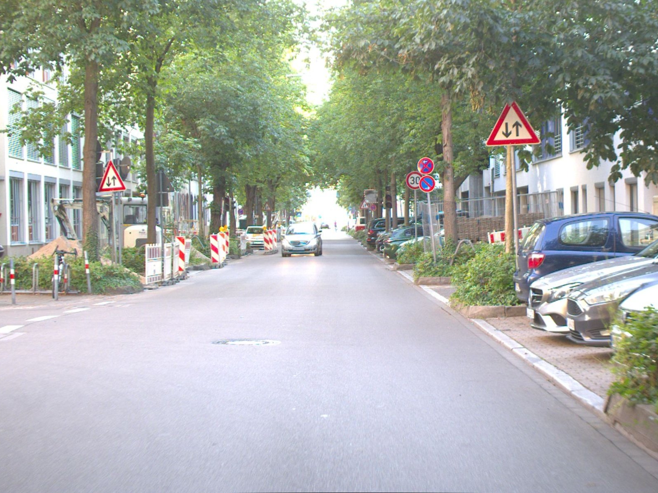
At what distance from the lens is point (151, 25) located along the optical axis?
28.8 m

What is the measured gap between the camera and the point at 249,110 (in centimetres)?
5676

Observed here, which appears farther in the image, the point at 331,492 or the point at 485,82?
the point at 485,82

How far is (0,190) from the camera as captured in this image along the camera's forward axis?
50.1m

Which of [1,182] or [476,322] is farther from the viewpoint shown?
[1,182]

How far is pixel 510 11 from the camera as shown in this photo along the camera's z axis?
20.3 metres

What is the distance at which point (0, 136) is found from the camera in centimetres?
5007

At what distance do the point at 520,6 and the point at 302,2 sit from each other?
1759 centimetres

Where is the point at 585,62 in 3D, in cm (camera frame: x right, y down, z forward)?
(377, -269, 2067)

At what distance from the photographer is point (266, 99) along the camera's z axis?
57.4 metres

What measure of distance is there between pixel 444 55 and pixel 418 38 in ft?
3.67

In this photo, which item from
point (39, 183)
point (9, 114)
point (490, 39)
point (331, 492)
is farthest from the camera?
point (39, 183)

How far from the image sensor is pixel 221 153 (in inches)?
2410

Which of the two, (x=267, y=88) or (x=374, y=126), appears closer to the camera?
(x=374, y=126)

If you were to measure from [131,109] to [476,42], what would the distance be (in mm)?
20499

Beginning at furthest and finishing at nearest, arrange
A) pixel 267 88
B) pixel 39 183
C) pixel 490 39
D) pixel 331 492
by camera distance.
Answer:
1. pixel 267 88
2. pixel 39 183
3. pixel 490 39
4. pixel 331 492

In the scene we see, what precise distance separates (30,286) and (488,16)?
51.1 feet

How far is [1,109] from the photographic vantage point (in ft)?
164

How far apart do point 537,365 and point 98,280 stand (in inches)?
731

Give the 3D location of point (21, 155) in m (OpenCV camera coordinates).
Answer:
(-10.97, -3.21, 50.37)

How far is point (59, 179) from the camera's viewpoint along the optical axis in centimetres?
5698

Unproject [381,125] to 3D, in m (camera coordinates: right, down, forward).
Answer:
(2.02, -4.66, 54.40)

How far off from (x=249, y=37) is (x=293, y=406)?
95.2ft
